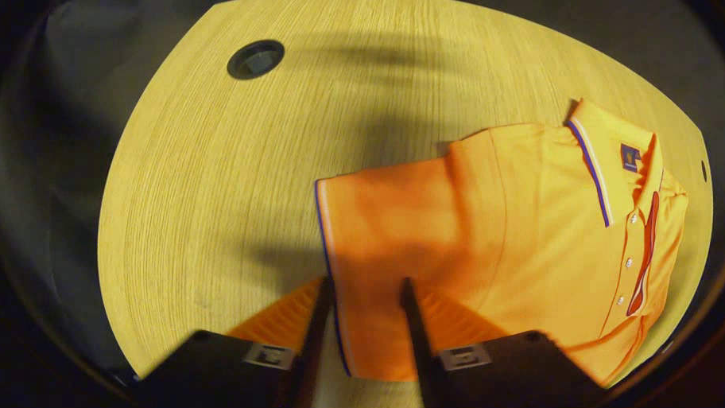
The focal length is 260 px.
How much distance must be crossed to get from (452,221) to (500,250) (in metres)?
0.043

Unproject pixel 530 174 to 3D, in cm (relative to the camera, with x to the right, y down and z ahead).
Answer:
(12.5, -2.1, 15.9)

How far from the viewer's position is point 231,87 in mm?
179

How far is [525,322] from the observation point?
14.1 centimetres

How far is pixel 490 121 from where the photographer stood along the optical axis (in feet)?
0.545

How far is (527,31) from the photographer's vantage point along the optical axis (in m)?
0.179

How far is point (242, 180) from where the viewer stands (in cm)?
16.5

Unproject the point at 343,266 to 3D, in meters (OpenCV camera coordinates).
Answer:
(-0.012, 0.045, 0.157)

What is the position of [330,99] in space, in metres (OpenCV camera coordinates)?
(-0.024, -0.087, 0.173)

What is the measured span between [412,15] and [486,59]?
0.093m

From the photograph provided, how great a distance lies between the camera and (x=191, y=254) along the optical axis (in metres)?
0.158

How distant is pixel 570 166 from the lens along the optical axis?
6.22 inches

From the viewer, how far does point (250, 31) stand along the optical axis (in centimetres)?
19.1

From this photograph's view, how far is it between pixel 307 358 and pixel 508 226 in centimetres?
15.0

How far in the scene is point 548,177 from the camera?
0.517ft

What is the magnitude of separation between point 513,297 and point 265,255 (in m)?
0.173

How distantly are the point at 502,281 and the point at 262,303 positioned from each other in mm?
162

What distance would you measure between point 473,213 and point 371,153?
0.269 feet
